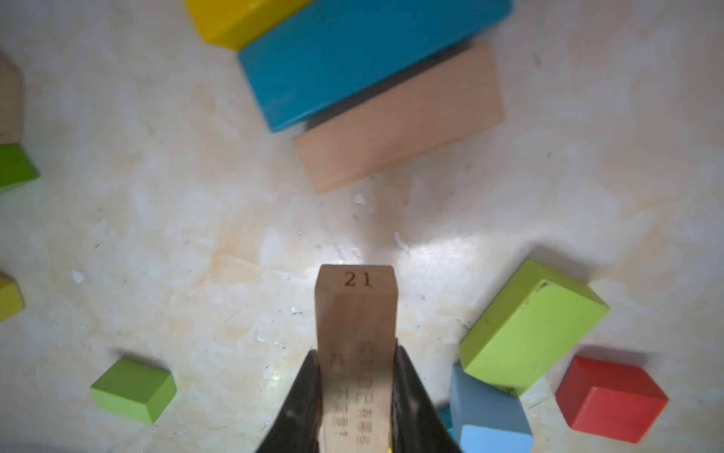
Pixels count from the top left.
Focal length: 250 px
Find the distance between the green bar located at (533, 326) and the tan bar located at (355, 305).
8.8 centimeters
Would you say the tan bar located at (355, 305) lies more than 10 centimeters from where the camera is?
No
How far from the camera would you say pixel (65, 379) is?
25.4 centimeters
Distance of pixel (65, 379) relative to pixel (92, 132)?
26.7 centimeters
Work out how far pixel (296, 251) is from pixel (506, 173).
10.7 centimeters
